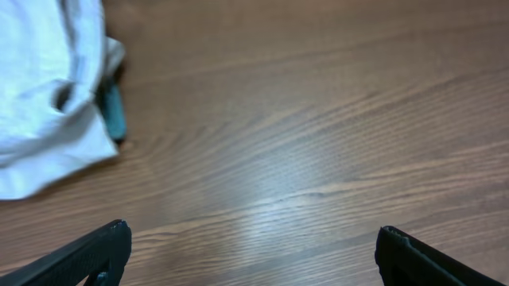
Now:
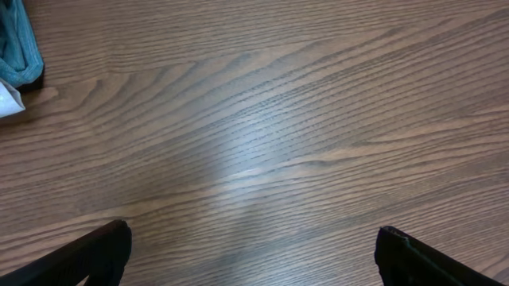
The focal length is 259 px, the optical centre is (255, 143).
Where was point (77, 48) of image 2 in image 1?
[147, 116]
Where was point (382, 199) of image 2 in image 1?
[372, 224]
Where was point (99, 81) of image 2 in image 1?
[159, 137]
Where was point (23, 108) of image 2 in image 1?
[116, 153]
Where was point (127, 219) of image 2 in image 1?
[172, 235]
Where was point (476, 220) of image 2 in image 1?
[463, 246]
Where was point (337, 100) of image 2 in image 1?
[330, 146]
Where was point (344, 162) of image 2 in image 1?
[338, 194]
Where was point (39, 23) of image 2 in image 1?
[126, 101]
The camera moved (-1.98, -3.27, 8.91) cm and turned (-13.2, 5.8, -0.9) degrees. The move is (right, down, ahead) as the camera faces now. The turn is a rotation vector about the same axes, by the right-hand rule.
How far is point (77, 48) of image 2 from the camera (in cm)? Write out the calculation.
Same point in image 1: (147, 116)
Lens distortion: small
Without the rotation = (147, 116) rotated by (13.2, -5.8, 0.9) degrees = (109, 48)
Disparity in x = 109 - 77 = 32 px
Pixels from centre = 109 - 255 = -146 px
Depth = (focal length * move right - pixels from centre * move ahead) / disparity = (259 * (-1.98) - (-146) * 8.91) / 32 = (-512.82 - (-1300.86)) / 32 = 788.04 / 32 = 24.6 cm
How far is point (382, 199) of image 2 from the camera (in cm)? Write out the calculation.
Same point in image 1: (372, 224)
Lens distortion: small
Without the rotation = (372, 224) rotated by (13.2, -5.8, 0.9) degrees = (337, 161)
Disparity in x = 337 - 382 = -45 px
Pixels from centre = 337 - 255 = 82 px
Depth = (focal length * move right - pixels from centre * move ahead) / disparity = (259 * (-1.98) - 82 * 8.91) / (-45) = (-512.82 - 730.62) / (-45) = -1243.44 / (-45) = 27.6 cm
